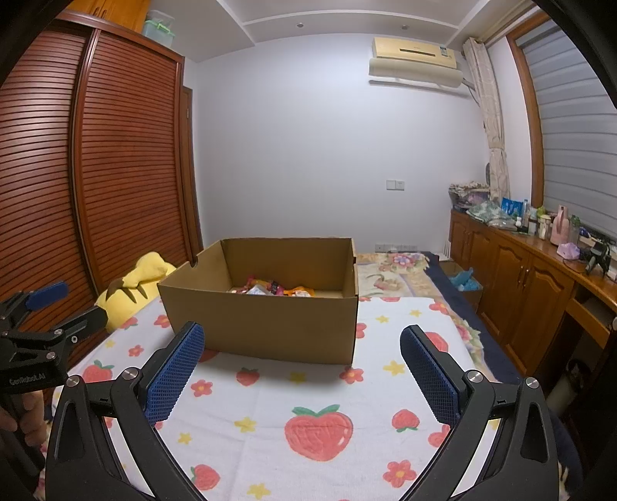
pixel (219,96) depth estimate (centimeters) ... 188.6
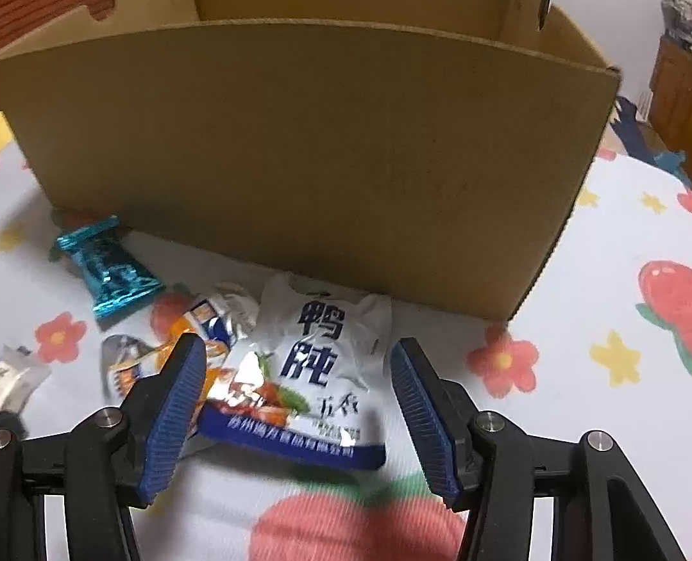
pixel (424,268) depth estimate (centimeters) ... 16.0
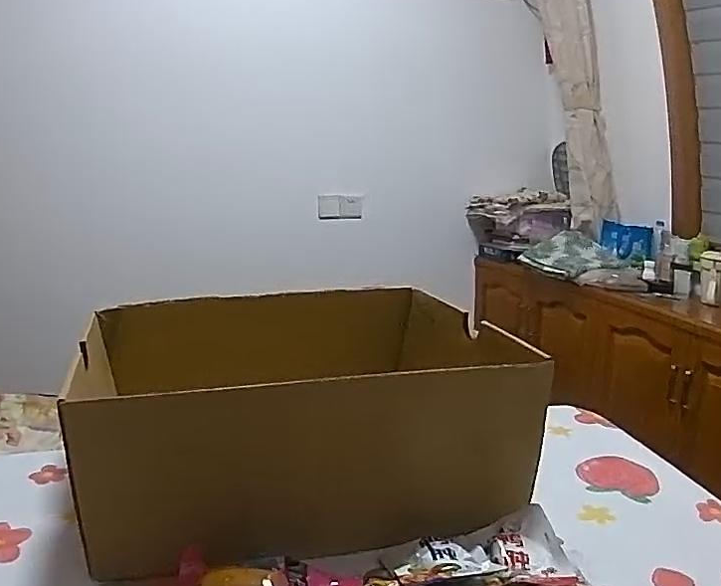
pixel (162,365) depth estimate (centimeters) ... 53.0
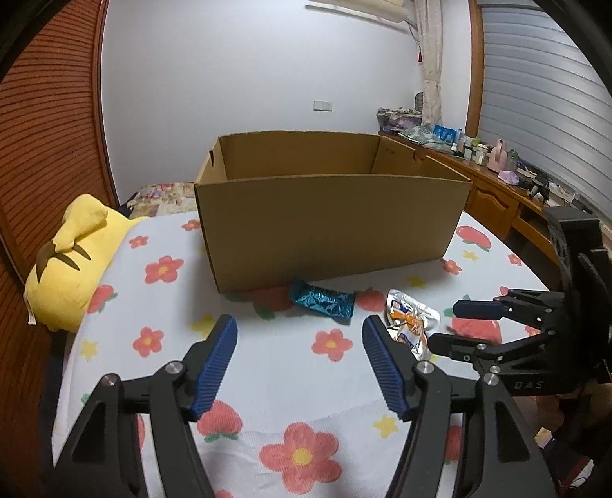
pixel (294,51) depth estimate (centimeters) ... 148.5
